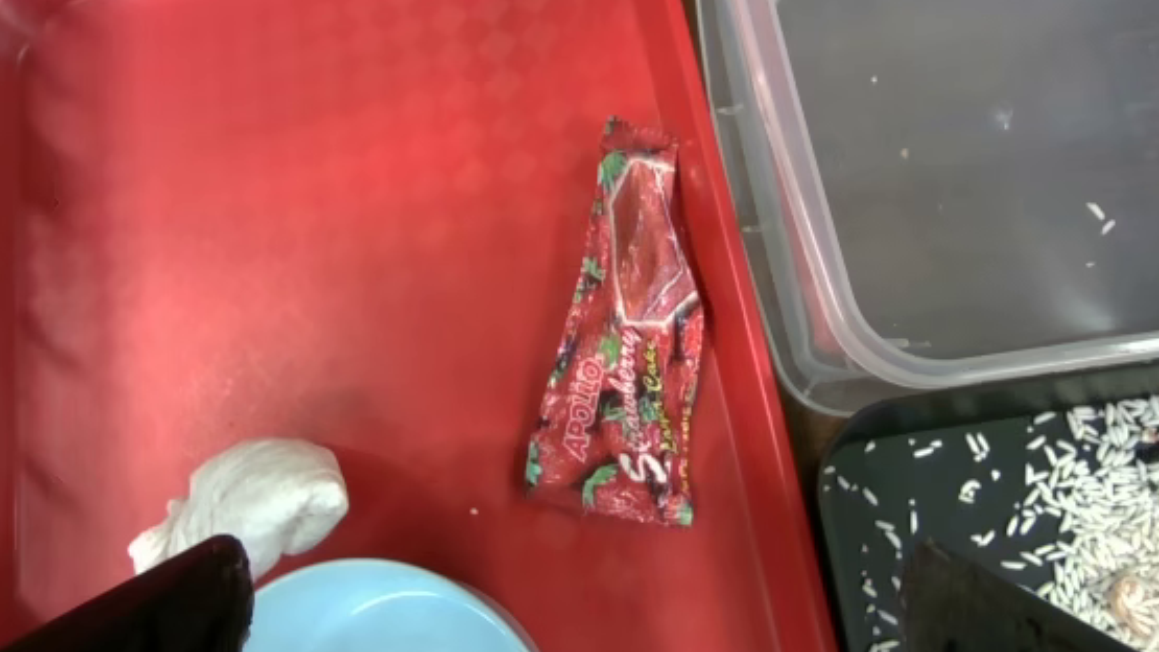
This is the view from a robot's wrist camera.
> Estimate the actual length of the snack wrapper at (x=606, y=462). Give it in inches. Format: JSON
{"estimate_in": 5.2}
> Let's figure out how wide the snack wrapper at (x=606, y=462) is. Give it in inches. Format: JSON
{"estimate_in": 1.8}
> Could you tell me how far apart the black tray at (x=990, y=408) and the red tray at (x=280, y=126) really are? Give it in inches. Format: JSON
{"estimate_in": 11.0}
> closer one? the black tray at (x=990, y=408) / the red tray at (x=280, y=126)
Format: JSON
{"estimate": "black tray"}
